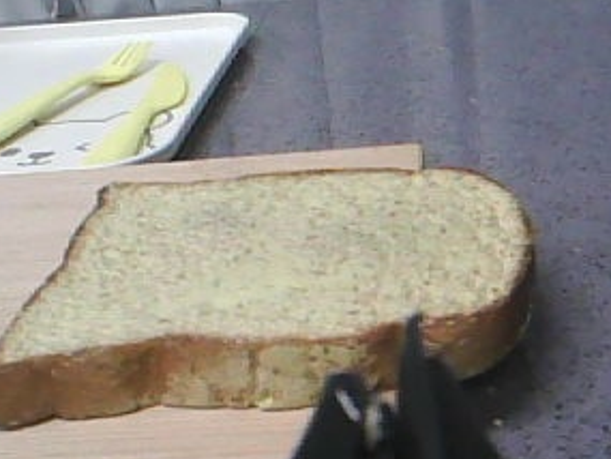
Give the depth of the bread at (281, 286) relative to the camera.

29.2 cm

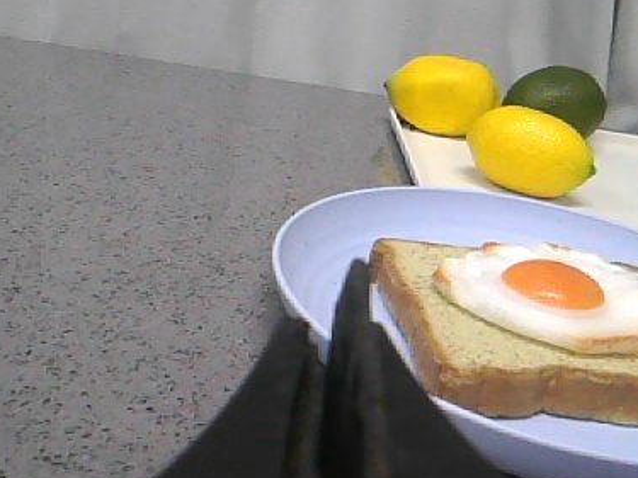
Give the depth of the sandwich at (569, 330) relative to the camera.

30.8 cm

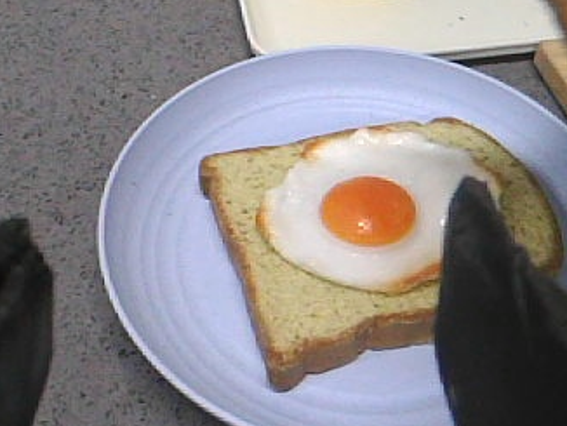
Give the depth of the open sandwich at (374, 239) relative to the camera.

35.5 cm

